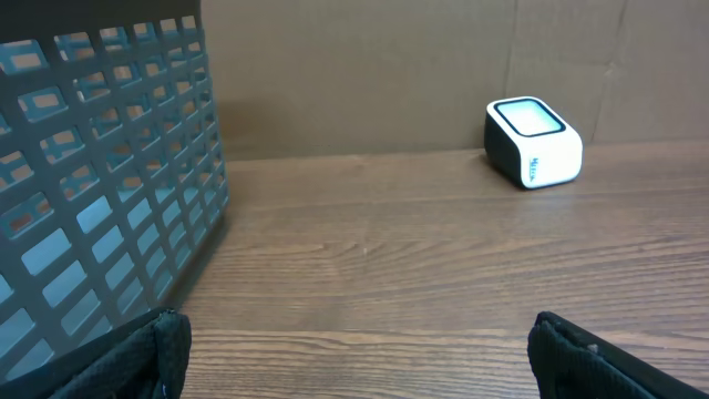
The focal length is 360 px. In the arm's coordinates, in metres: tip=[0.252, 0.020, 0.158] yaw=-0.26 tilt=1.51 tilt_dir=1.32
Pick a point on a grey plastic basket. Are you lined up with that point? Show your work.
Grey plastic basket: at (114, 194)
Going straight down, the gripper lands: below the image
Gap right in the image ~ -0.159 m
Gap up in the image ~ 0.138 m
Image right, in the arm's axes = (cos(yaw), sin(yaw)) = (cos(-0.26), sin(-0.26)) = (0.966, -0.257)
Image up, in the arm's axes = (-sin(yaw), cos(yaw)) = (0.257, 0.966)
Move = gap right * image right + gap up * image up = -0.159 * (0.966, -0.257) + 0.138 * (0.257, 0.966) = (-0.118, 0.174) m
Goal = tip + move = (0.252, 0.020) + (-0.118, 0.174) = (0.134, 0.194) m
Distance to move = sqrt((-0.118)**2 + 0.174**2) = 0.210 m
Lined up (within 0.02 m)? 0.210 >= 0.02, so no
